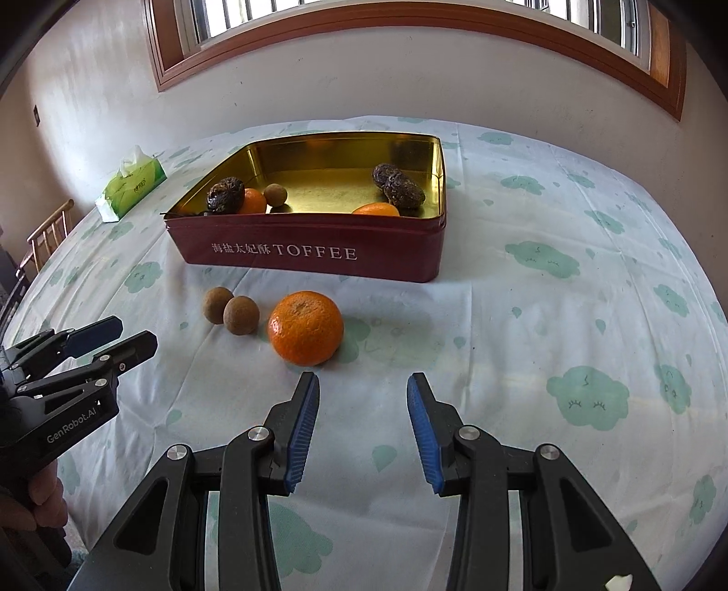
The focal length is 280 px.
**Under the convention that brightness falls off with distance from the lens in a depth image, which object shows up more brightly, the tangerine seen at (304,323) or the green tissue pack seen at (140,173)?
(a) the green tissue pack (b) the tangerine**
b

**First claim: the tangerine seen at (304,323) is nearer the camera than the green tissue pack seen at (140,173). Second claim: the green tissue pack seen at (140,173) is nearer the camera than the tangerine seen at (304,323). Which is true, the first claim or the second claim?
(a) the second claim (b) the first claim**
b

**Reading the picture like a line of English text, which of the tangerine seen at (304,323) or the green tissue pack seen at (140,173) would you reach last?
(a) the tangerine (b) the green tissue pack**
a

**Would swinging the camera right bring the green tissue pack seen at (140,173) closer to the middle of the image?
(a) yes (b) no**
b

